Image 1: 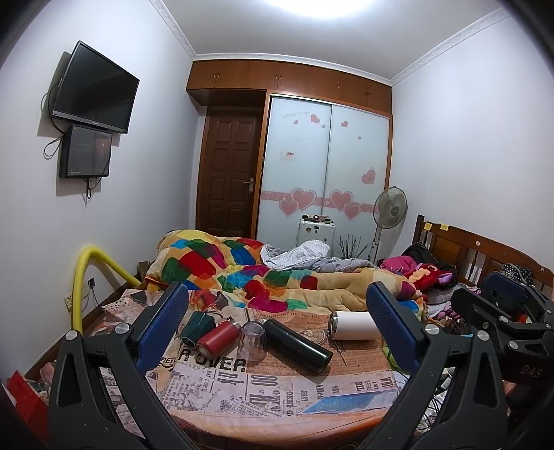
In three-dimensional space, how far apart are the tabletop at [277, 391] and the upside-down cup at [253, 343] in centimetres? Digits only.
12.9
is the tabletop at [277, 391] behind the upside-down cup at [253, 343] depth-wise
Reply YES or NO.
NO
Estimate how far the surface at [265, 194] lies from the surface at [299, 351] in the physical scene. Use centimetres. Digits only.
206.0
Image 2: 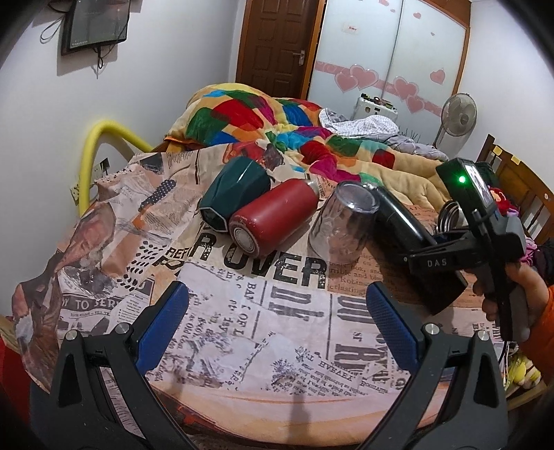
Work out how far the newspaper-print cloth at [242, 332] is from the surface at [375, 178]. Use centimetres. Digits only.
60.5
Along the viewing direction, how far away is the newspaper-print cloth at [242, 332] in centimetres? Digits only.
18.6
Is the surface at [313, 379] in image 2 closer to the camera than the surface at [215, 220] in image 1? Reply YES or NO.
YES
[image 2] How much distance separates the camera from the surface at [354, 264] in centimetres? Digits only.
25.8
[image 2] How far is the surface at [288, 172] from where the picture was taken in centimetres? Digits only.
49.2
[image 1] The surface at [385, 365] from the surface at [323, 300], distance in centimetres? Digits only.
46.2
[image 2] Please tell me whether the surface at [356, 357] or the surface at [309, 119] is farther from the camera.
surface at [309, 119]
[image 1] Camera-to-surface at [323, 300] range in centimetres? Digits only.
86.3
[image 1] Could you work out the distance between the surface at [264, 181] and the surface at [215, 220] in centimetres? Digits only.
109.8
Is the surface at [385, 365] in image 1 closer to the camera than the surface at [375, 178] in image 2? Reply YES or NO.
YES
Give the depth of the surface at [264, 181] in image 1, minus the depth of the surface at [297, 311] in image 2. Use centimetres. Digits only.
214.6
